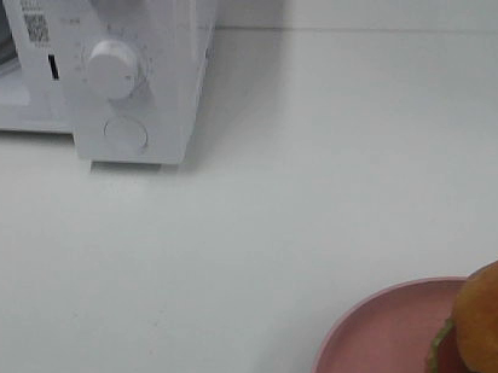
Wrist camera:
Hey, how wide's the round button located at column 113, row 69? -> Approx. 1.5 in.
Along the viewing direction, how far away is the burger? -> Approx. 10.6 in.
